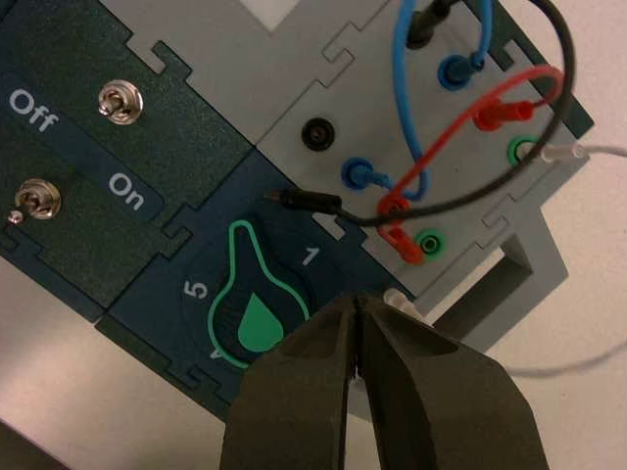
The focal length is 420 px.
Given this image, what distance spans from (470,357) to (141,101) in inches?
6.12

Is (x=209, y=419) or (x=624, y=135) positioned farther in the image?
(x=209, y=419)

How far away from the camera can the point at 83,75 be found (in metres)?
0.17

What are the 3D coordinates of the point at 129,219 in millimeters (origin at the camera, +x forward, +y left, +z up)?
(180, 78, 6)

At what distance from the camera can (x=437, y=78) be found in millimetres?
168

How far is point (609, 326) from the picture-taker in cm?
28.7

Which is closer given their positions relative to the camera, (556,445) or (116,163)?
(116,163)

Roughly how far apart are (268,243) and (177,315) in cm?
5.4

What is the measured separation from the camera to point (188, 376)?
198 millimetres

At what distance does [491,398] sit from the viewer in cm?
6.1

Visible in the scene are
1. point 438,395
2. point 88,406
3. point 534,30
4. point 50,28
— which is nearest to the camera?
point 438,395

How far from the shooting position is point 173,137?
171 millimetres

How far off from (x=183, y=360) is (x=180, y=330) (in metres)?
0.02

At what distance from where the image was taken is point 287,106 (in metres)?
0.17

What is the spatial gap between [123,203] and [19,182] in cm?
4.2

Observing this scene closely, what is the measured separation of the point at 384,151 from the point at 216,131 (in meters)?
0.07

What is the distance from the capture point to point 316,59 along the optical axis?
16.5 cm

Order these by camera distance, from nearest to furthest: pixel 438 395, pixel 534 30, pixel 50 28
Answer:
pixel 438 395 → pixel 50 28 → pixel 534 30

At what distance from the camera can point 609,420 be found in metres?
0.30

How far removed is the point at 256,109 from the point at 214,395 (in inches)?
5.27

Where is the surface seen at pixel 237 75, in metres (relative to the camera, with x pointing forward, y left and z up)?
(0.166, 0.030, 0.063)

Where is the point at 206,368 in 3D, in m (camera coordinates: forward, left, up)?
(0.197, 0.050, -0.063)
